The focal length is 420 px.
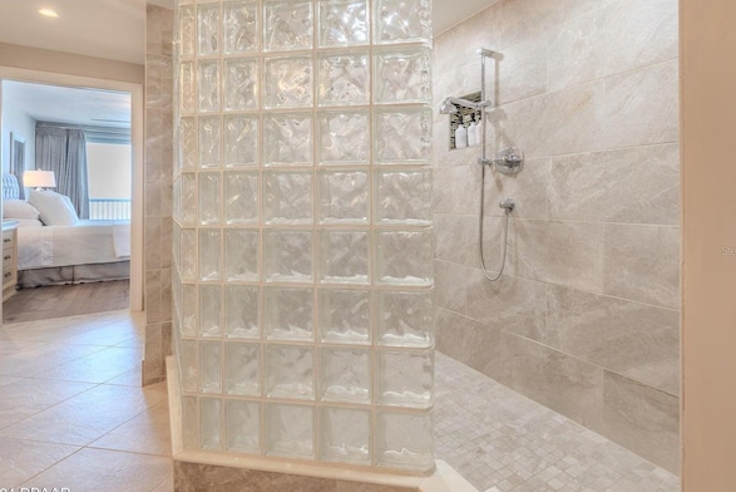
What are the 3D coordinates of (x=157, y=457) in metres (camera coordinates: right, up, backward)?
(-0.81, -0.81, -1.60)

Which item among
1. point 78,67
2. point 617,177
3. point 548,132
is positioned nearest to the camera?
point 617,177

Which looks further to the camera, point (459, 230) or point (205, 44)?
point (459, 230)

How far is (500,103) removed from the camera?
2.21 m

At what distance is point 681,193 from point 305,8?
113cm

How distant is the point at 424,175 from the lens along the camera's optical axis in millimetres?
1214

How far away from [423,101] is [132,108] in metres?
3.45

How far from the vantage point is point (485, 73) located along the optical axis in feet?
7.53

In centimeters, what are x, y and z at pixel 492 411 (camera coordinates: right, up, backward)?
(57, -76, -192)

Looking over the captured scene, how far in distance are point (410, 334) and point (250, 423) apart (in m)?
0.59

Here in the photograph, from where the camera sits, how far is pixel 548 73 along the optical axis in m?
1.94

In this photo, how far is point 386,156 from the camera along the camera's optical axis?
1.22 metres

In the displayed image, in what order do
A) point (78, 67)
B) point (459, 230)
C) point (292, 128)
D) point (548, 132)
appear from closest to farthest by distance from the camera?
point (292, 128) → point (548, 132) → point (459, 230) → point (78, 67)

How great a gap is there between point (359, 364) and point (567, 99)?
148cm

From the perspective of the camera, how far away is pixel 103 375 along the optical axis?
2.39 meters

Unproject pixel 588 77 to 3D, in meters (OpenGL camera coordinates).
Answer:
(0.93, 0.71, -1.76)

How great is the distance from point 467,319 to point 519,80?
1.32 meters

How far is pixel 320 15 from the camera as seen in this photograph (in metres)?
1.25

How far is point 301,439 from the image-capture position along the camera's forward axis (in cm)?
130

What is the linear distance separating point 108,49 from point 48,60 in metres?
0.49

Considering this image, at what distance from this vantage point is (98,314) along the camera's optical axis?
3.78m

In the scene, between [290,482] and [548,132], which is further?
[548,132]

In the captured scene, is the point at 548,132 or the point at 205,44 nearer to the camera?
the point at 205,44
